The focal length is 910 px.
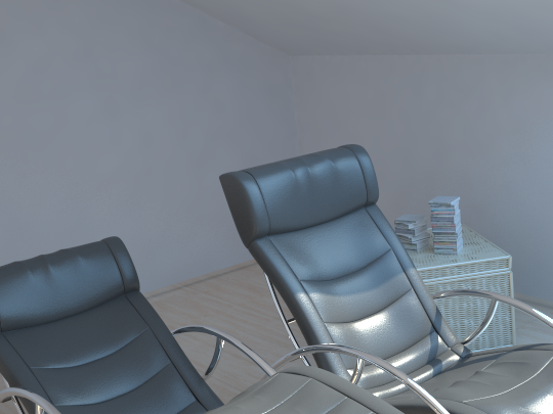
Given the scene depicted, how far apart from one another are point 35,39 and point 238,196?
245 cm

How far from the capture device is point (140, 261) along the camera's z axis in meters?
6.24

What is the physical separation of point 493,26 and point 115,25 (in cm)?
248

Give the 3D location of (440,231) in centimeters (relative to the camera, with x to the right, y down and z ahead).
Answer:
(88, 13, 487)

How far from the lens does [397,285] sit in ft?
13.0

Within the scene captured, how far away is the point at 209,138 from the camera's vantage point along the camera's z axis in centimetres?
645

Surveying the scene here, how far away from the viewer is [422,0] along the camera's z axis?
472cm

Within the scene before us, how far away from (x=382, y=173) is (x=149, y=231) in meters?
1.65

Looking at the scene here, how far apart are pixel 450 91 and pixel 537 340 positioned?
1639 mm

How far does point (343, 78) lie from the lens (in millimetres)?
6371

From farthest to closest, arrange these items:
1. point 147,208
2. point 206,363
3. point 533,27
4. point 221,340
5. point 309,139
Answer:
point 309,139, point 147,208, point 206,363, point 533,27, point 221,340

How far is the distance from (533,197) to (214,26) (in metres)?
2.53

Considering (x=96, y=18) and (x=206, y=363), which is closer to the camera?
(x=206, y=363)

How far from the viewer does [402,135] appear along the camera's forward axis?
6.03 m

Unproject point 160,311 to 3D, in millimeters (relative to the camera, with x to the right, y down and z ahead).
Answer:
(-759, 681, 6016)

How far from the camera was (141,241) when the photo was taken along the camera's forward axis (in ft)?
20.4

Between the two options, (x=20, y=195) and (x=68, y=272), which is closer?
(x=68, y=272)

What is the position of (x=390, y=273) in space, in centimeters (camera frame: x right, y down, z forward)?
(50, 29, 397)

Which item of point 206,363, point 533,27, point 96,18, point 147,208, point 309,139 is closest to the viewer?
point 533,27

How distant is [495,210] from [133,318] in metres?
2.57

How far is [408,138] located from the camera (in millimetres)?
5997

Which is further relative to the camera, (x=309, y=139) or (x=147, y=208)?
(x=309, y=139)

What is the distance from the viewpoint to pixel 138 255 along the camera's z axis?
6.22 m
